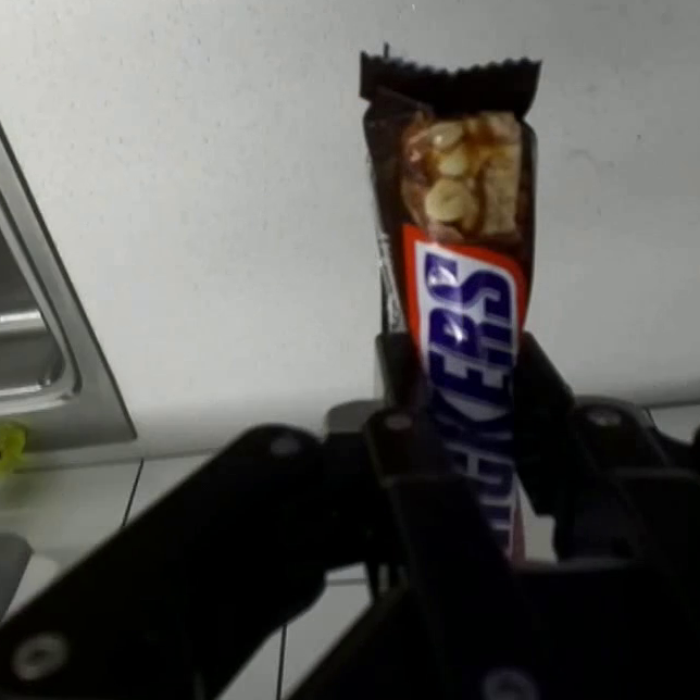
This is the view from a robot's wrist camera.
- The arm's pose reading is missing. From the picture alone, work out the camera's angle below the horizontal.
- 50 degrees
